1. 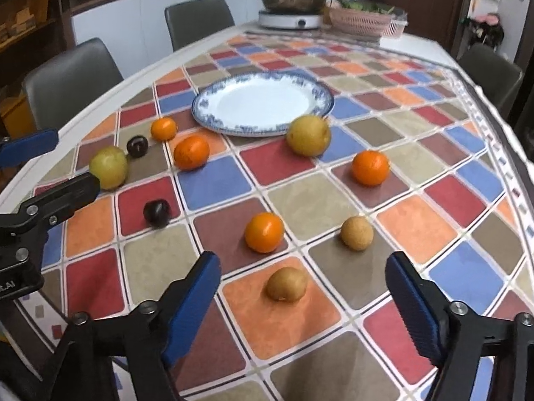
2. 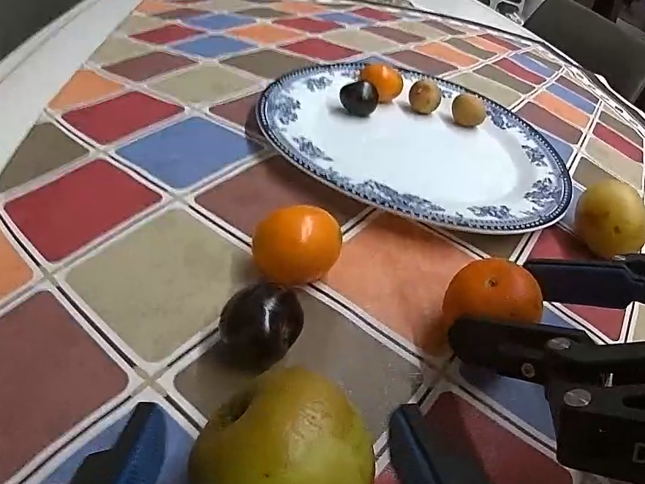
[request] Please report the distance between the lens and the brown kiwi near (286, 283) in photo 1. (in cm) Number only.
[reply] 16.9
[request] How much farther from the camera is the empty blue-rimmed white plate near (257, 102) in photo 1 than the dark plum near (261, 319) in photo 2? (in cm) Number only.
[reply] 24.4
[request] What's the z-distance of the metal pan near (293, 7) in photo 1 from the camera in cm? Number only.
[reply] 76.1
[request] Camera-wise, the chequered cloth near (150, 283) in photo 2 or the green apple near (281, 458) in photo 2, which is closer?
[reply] green apple
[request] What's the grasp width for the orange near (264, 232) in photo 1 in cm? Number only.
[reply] 3.1
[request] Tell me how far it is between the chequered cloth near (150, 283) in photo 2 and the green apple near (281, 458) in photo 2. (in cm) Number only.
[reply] 11.3
